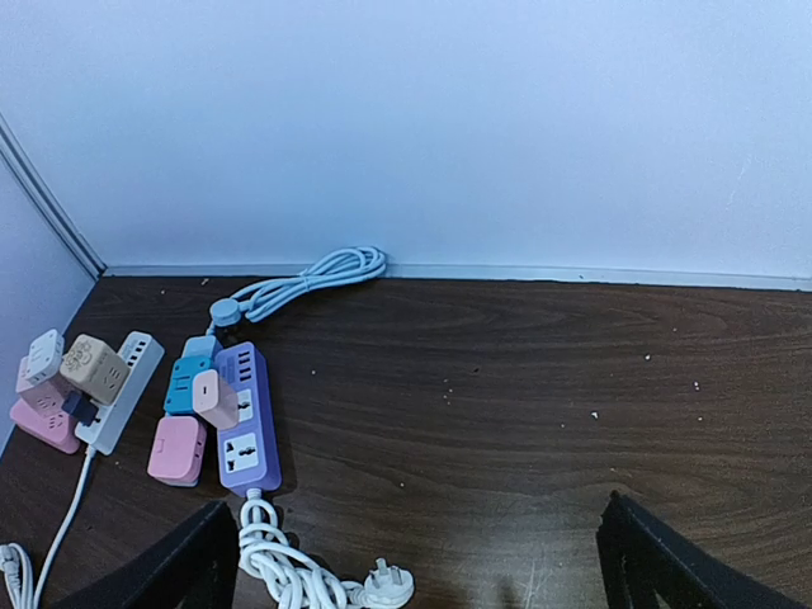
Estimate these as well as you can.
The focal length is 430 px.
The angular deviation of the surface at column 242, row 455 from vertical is 89 deg.
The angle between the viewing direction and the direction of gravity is 41 deg.
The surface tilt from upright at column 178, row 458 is 88 deg.
